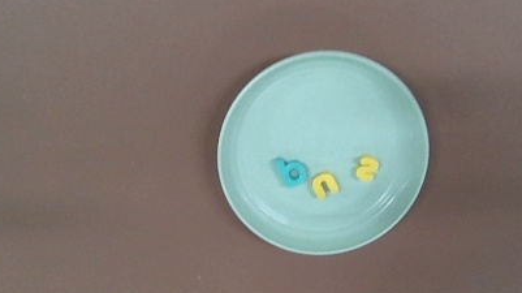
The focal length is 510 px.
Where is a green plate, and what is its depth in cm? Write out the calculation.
Position in the image: (324, 111)
Endpoints: (218, 152), (428, 152)
Apparent size = 428 - 218 = 210 px
Physical size ≈ 19.7 cm
Depth = focal length * physical size / apparent size = 510 * 19.7 / 210 = 47.8 cm
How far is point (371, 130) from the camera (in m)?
0.485
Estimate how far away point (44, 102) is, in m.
0.452
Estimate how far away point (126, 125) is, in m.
0.467
